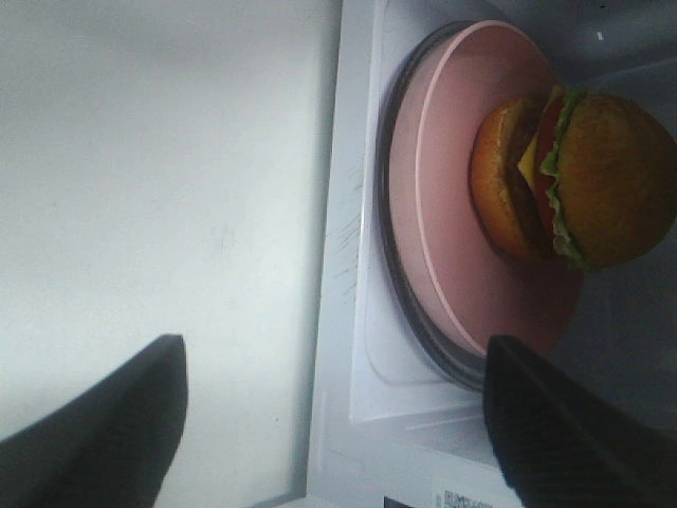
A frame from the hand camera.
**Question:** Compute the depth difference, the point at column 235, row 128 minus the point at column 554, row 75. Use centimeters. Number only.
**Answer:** -8.9

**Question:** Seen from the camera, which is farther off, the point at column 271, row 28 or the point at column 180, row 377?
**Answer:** point at column 271, row 28

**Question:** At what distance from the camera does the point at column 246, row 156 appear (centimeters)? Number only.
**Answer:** 29.1

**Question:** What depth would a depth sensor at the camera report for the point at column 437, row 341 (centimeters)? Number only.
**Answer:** 30.8

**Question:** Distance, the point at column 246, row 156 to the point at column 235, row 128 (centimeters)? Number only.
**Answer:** 1.6

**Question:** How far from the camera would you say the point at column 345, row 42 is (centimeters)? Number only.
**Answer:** 31.0

